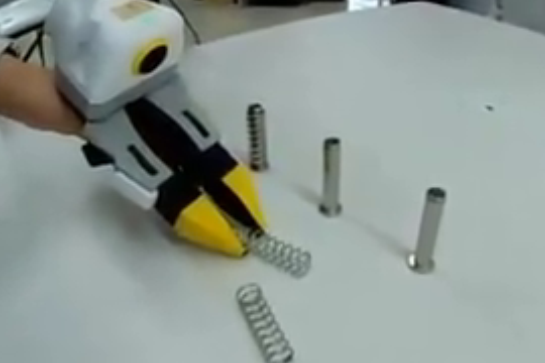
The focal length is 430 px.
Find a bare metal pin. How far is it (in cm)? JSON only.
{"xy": [424, 253], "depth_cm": 25.8}
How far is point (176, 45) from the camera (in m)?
0.24
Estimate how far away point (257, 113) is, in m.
0.33
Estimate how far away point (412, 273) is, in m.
0.27
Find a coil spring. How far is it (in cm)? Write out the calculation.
Location: (271, 251)
Edge pixels: (246, 236), (309, 268)
Span in the image = √((309 - 246)² + (268 - 236)²) = 71 px
Real span ≈ 4.8 cm
Distance from the camera = focal length · real span / span in the image = 430 · 4.8 / 71 = 29.1 cm
